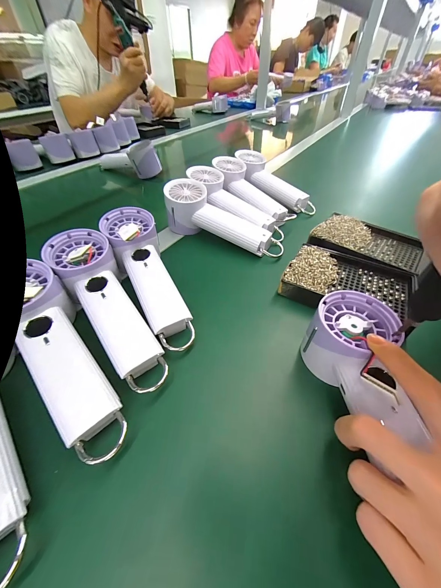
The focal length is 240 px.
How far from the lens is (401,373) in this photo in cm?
14.5

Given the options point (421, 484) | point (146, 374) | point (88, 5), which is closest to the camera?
point (421, 484)

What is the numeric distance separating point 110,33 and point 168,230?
3.550ft

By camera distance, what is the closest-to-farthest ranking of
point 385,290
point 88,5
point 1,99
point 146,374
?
point 146,374 < point 385,290 < point 88,5 < point 1,99

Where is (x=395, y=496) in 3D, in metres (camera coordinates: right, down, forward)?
(0.086, 0.099, 0.115)

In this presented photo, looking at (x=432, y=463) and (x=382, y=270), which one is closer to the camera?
(x=432, y=463)

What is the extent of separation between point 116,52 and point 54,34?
0.212 metres

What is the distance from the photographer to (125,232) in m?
0.258

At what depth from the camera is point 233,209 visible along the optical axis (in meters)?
0.365

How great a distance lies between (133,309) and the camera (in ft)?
0.769

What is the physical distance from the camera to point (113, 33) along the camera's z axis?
0.890m

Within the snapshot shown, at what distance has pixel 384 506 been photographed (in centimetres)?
11.7

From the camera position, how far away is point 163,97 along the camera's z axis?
3.373 feet

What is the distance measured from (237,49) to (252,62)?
168mm

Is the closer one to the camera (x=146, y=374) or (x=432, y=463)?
(x=432, y=463)

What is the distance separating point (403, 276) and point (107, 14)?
1267 mm

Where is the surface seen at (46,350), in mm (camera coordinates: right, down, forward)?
(-141, 46, 190)

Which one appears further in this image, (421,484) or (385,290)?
(385,290)

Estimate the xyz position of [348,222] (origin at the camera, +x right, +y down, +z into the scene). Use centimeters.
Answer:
(18.8, -10.6, 34.6)

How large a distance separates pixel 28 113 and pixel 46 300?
211.1 cm

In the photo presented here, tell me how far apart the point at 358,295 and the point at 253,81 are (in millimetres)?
2079

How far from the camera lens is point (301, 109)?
7.398ft

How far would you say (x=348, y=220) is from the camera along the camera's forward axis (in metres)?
0.347
